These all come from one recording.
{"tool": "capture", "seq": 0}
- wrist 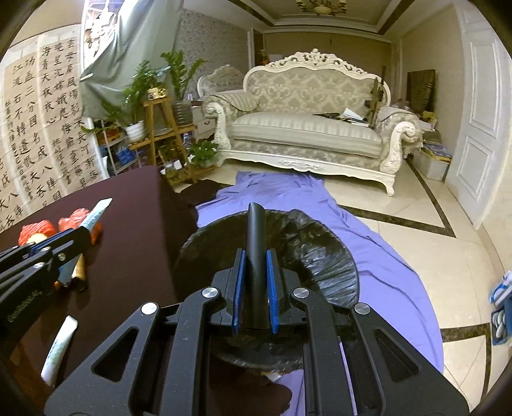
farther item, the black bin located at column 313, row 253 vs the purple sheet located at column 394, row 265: purple sheet
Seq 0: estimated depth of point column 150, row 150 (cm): 136.5
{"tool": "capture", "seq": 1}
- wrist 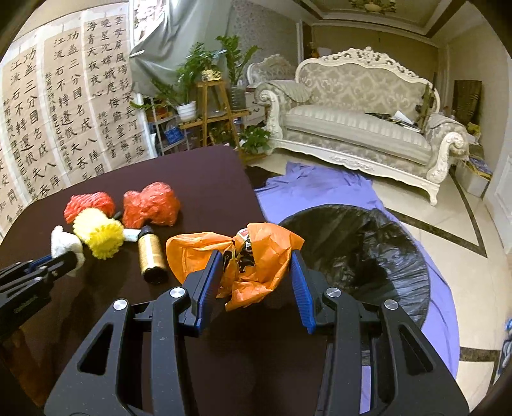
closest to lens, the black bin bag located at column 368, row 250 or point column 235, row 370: point column 235, row 370
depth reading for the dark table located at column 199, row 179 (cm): 30.6
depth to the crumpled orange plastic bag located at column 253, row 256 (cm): 11.2
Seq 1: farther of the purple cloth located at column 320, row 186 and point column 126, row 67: purple cloth located at column 320, row 186
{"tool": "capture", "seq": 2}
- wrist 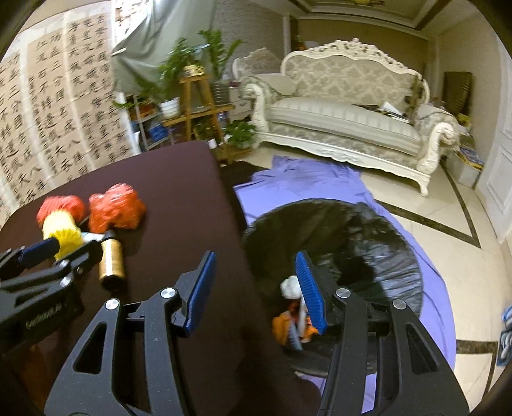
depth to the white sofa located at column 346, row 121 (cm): 121.6
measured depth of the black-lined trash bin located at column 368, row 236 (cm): 29.2
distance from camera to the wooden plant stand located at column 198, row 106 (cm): 132.1
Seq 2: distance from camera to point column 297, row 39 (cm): 344.4
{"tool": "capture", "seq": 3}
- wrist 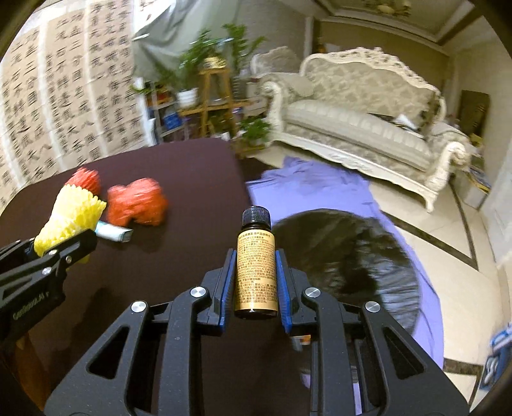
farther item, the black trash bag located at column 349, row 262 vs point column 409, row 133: point column 409, row 133
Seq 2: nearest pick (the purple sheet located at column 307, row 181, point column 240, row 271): point column 240, row 271
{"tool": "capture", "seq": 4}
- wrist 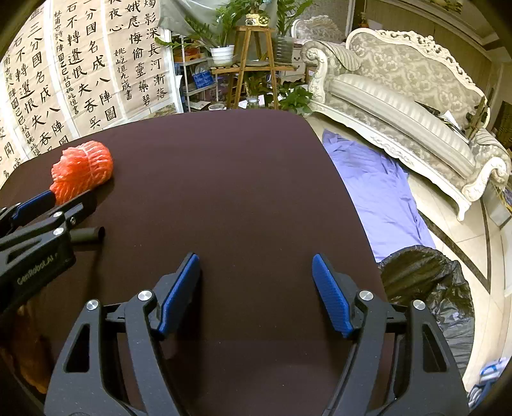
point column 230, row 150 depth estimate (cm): 19.3
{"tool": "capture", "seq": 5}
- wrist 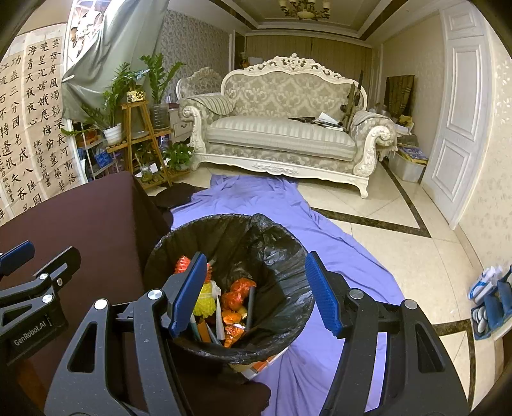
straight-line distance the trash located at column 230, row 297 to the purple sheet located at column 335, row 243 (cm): 86.2
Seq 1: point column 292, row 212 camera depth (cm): 116.4
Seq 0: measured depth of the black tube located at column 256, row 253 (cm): 11.9
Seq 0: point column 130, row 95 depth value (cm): 100.1
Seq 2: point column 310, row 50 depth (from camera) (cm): 161.3
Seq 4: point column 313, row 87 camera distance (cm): 129.1
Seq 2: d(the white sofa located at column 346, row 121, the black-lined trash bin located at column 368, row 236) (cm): 122.0
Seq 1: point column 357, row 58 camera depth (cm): 143.1
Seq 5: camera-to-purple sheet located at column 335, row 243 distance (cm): 105.7
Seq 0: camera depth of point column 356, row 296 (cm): 20.9
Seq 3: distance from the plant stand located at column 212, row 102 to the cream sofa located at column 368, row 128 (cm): 114.3
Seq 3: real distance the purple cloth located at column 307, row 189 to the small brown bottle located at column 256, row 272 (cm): 125.0
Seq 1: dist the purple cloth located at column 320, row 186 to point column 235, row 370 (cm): 136.8
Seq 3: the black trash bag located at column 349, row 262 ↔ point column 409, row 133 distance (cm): 135.2
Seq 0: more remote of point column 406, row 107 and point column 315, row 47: point column 315, row 47
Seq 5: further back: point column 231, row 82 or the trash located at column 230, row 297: point column 231, row 82
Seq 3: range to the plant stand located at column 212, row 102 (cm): 125.7
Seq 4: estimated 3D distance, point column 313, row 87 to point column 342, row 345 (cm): 161.9
